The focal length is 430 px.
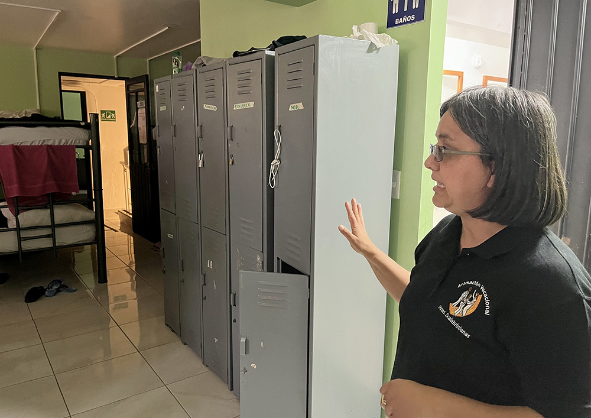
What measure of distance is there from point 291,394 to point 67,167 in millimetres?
3567

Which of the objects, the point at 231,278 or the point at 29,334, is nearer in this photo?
the point at 231,278

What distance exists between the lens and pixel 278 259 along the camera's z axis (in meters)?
2.26

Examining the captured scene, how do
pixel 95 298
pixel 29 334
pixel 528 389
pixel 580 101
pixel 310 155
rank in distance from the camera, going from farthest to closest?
pixel 95 298 → pixel 29 334 → pixel 310 155 → pixel 580 101 → pixel 528 389

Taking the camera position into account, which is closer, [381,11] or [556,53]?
[556,53]

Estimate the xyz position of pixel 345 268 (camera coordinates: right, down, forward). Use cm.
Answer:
(23, 28, 204)

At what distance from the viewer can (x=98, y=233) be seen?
4.68 m

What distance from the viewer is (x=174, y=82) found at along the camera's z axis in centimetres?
309

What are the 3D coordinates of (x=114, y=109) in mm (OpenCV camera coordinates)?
(-3553, -1966, 8547)

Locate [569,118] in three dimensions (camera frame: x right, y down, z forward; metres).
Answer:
(1.01, -0.33, 1.60)

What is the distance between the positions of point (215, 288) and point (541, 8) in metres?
2.28

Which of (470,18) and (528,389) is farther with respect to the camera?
(470,18)

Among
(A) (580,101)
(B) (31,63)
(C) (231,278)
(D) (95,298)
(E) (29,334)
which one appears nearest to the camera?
(A) (580,101)

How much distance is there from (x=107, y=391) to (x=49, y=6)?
3.68 meters

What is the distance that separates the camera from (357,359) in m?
2.14

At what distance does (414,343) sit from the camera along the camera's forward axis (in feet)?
3.52

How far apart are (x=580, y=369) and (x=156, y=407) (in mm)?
2421

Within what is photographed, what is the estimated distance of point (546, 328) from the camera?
2.63 ft

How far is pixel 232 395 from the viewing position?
2719 mm

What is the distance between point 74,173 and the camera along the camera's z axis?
4.50 meters

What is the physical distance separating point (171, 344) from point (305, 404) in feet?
5.40

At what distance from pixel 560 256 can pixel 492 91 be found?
0.38m

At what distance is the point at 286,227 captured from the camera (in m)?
2.14
